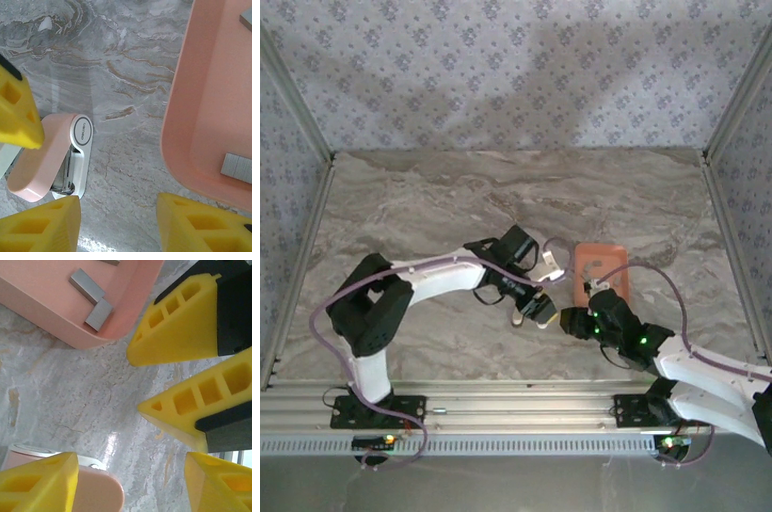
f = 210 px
<question>lateral/vertical alignment correction for the salmon tray at (184, 131)
A rough figure will do. Don't use digits.</question>
<answer>right by four centimetres, then up by two centimetres</answer>
<question>is the stapler at (54, 160) left of the jaws
Reply YES or NO.</question>
<answer>YES</answer>
<question>Determine the axial distance between the fingertips and the stapler at (54, 160). A rough figure will do. Don't use digits.</question>
<answer>four centimetres</answer>
<question>How far should the end effector advance along its axis to be level with the salmon tray at (184, 131)? A rough figure will do. Don't use digits.</question>
<answer>three centimetres</answer>
